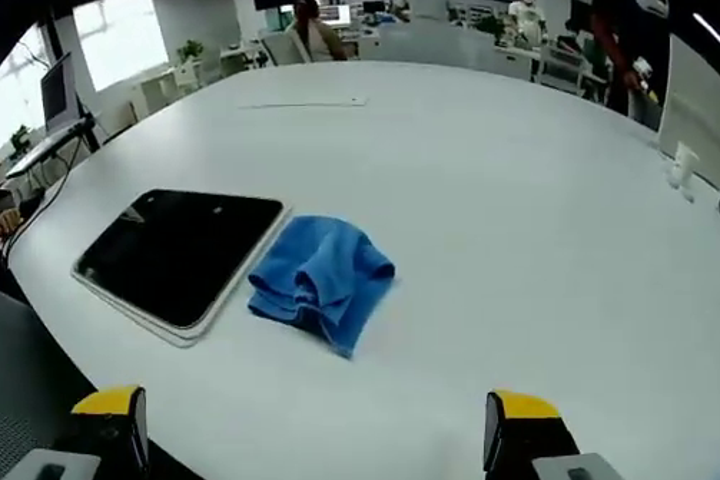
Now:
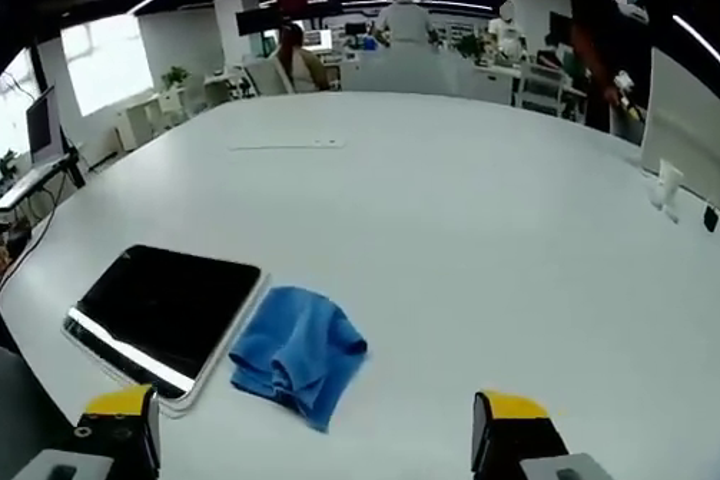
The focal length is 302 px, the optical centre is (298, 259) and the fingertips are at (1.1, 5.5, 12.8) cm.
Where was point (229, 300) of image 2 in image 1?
[248, 234]
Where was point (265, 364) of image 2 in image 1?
[286, 286]
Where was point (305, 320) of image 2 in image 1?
[330, 241]
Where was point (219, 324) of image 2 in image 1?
[237, 256]
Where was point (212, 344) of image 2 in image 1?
[228, 274]
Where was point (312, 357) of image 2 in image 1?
[338, 275]
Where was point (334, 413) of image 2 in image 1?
[359, 338]
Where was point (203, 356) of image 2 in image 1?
[219, 284]
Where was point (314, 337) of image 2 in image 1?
[339, 257]
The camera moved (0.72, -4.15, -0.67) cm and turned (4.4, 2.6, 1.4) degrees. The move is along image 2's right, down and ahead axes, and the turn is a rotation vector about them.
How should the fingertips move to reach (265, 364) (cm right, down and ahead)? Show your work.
In image 1: (286, 286)
Lens distortion: too large to triangulate
Estimated depth ≈ 21.4 cm
Right of the camera ≈ -2.4 cm
Down from the camera ≈ 7.8 cm
Offset = (right, down, depth) - fingertips = (-2.4, 7.8, 21.4) - (1.1, 5.5, 12.8) = (-3.5, 2.3, 8.6) cm
Between the fingers? no
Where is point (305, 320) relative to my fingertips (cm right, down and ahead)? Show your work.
In image 1: (330, 241)
Lens distortion: small
With the camera's turn undone = (330, 241) rotated by (-4.4, -2.6, -1.4) degrees = (316, 264)
Disparity in y = 264 - 320 = -56 px
Pixels from centre = 264 - 259 = 5 px
Depth = (focal length * move down - pixels from centre * move ahead) / disparity = (302 * (-4.15) - 5 * (-0.67)) / (-56) = (-1253.3 - (-3.35)) / (-56) = -1249.95 / (-56) = 22.3 cm
Right of the camera = (x - centre x) * depth / focal length = (305 - 298) * 22.3 / 302 = 0.5 cm
Down from the camera = (y - centre y) * depth / focal length = (320 - 259) * 22.3 / 302 = 4.5 cm
Offset = (right, down, depth) - fingertips = (0.5, 4.5, 22.3) - (1.1, 5.5, 12.8) = (-0.6, -1.0, 9.5) cm
Between the fingers? no
